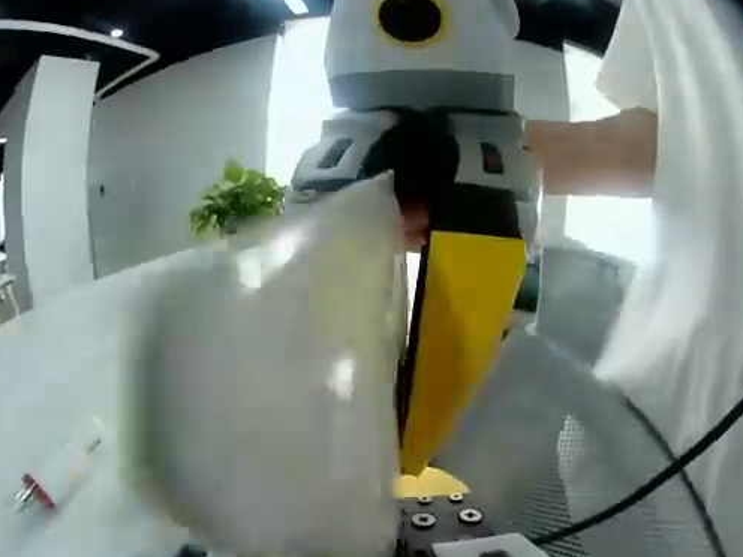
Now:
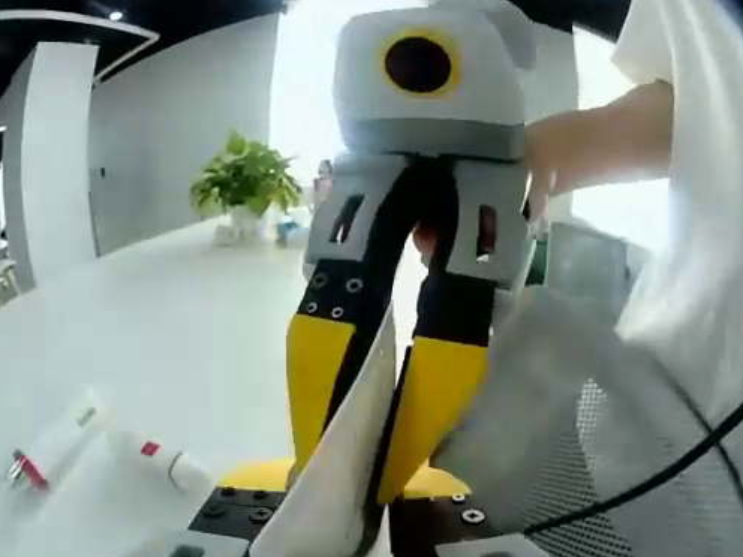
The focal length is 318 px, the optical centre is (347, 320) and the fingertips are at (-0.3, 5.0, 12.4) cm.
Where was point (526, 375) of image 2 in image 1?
[513, 405]
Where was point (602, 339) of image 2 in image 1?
[580, 380]
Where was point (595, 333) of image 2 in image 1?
[574, 373]
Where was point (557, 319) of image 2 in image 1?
[540, 358]
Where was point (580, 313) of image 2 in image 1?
[562, 354]
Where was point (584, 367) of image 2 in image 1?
[565, 405]
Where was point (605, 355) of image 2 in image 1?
[585, 394]
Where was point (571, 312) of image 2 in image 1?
[554, 352]
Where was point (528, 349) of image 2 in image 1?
[514, 382]
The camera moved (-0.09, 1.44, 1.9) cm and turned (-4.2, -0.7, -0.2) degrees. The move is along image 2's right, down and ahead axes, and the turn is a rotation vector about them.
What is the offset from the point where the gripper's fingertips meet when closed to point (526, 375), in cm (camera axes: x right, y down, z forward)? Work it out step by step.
Same point in image 1: (513, 405)
Lens distortion: too large to triangulate
Depth by eye ≈ 22.2 cm
Right of the camera ≈ 14.3 cm
Down from the camera ≈ 4.3 cm
Offset = (right, down, depth) − fingertips = (14.3, 4.3, 22.2) − (-0.3, 5.0, 12.4) = (14.6, -0.7, 9.8) cm
If I closed now, would that point be between the fingertips? no
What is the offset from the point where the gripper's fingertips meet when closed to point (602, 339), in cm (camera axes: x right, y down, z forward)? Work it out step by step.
Same point in image 1: (580, 380)
Lens distortion: too large to triangulate
Depth by eye ≈ 16.9 cm
Right of the camera ≈ 17.9 cm
Down from the camera ≈ 1.3 cm
Offset = (right, down, depth) − fingertips = (17.9, 1.3, 16.9) − (-0.3, 5.0, 12.4) = (18.2, -3.7, 4.5) cm
If I closed now, would that point be between the fingertips? no
